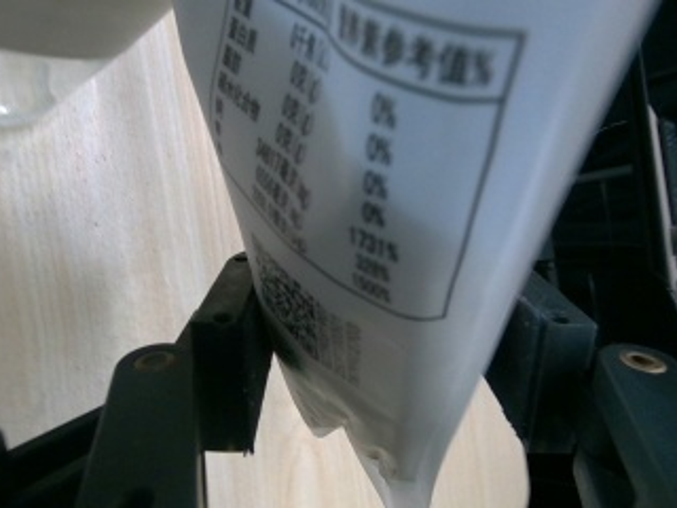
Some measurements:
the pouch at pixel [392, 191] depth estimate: 4.8 centimetres
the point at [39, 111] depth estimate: 16.6 centimetres
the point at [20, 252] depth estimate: 15.6 centimetres
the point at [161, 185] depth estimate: 20.1 centimetres
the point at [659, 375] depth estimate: 6.5 centimetres
